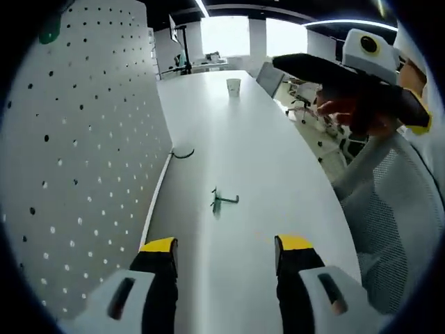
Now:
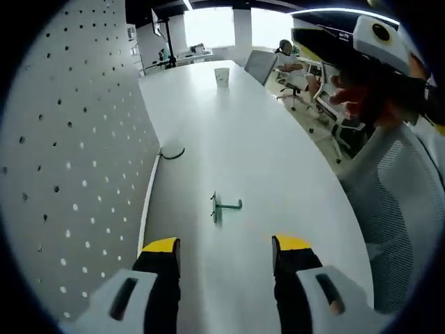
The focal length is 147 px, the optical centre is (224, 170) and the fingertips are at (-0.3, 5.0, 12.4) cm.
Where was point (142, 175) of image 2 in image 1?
[151, 177]
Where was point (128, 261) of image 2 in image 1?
[129, 254]
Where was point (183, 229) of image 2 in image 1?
[186, 227]
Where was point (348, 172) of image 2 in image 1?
[342, 179]
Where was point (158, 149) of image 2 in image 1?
[171, 149]
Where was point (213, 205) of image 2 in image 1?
[213, 197]
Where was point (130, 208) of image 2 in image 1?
[137, 206]
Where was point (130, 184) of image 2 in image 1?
[139, 185]
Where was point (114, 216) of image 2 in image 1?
[122, 211]
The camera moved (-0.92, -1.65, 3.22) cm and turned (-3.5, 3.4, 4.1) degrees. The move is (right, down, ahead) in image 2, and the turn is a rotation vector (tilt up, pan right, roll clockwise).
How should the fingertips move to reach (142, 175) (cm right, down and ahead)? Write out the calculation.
Match in image 1: (151, 177)
Lens distortion: too large to triangulate
Estimated depth ~ 22.0 cm
Right of the camera ~ -13.7 cm
Down from the camera ~ 0.8 cm
From the fingertips = (right, down, depth) - fingertips = (-13.7, 0.8, 22.0) - (-0.3, 5.0, 12.4) = (-13.4, -4.2, 9.6) cm
Between the fingers? no
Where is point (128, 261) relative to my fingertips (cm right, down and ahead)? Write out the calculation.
Match in image 1: (129, 254)
Lens distortion: too large to triangulate
Estimated depth ~ 13.0 cm
Right of the camera ~ -12.3 cm
Down from the camera ~ 11.6 cm
From the fingertips = (right, down, depth) - fingertips = (-12.3, 11.6, 13.0) - (-0.3, 5.0, 12.4) = (-12.0, 6.6, 0.6) cm
Between the fingers? no
